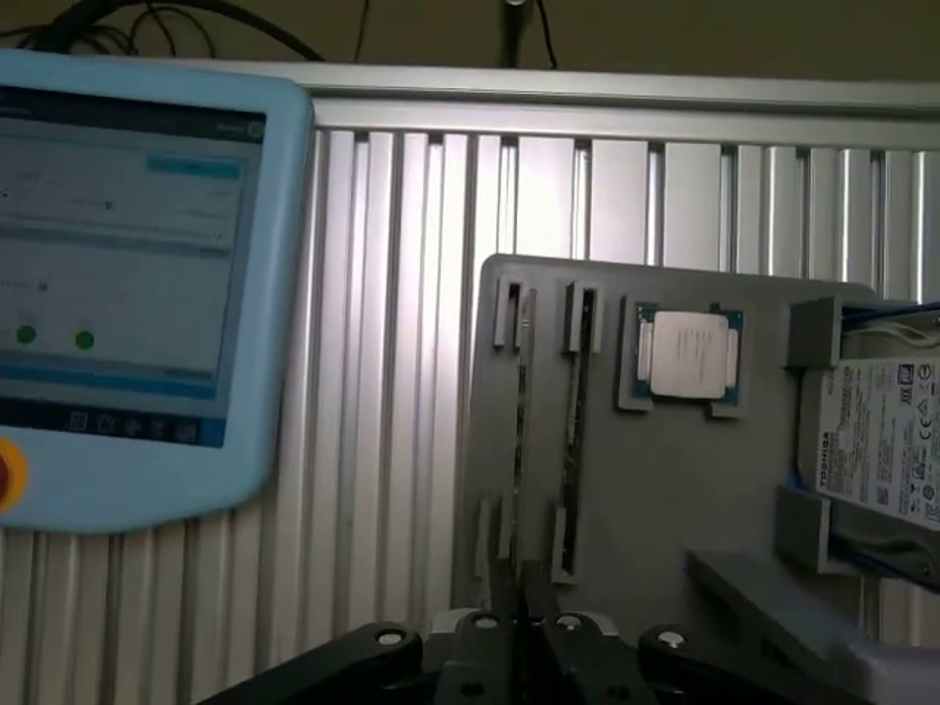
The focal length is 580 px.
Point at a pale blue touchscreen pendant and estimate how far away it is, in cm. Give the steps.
Position in the image: (132, 265)
Edges: (156, 66), (156, 523)
Apparent size = 523 − 66 = 457 px
Real size ≈ 21.9 cm
Depth = focal length × real size / apparent size = 580 × 21.9 / 457 = 27.8 cm
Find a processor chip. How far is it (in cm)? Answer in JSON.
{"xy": [688, 359], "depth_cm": 28.6}
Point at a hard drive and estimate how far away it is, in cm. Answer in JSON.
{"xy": [881, 439], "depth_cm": 23.1}
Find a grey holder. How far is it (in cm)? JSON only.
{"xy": [663, 500], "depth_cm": 29.6}
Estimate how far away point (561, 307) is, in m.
0.301
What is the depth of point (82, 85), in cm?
27.8
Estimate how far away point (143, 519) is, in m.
0.265
